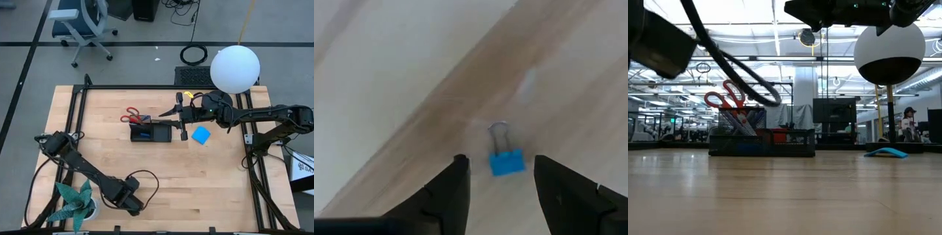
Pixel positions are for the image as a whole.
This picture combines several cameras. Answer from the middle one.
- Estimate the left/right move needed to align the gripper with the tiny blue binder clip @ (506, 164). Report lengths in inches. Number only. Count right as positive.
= +0.1
